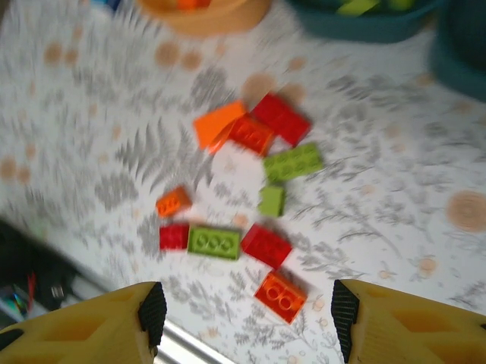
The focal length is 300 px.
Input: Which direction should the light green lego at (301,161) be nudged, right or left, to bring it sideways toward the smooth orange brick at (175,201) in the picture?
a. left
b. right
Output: a. left
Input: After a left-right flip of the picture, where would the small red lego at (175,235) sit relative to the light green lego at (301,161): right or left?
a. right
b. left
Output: a. right
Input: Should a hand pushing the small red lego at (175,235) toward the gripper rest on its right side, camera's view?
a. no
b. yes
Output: a. no
